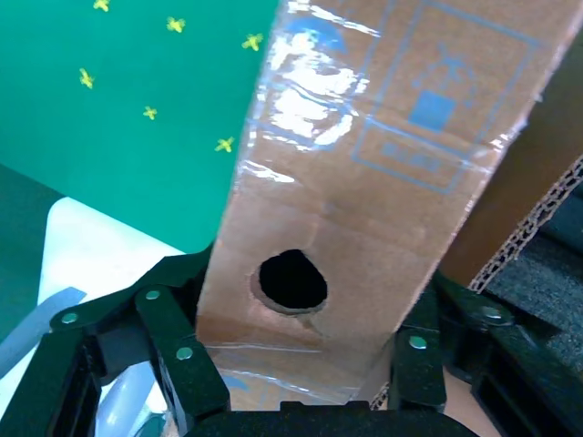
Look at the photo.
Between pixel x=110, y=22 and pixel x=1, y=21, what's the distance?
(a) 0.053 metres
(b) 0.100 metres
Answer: (b) 0.100 metres
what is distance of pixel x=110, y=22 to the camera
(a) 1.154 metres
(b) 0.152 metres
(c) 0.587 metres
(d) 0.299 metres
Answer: (d) 0.299 metres
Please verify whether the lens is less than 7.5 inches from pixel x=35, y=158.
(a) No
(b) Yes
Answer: (a) No
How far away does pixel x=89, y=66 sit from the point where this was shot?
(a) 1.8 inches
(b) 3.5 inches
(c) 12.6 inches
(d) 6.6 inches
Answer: (c) 12.6 inches
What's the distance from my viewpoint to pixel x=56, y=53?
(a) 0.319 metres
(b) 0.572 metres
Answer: (a) 0.319 metres
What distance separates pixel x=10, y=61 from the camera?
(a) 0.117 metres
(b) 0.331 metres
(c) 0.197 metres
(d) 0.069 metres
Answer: (b) 0.331 metres
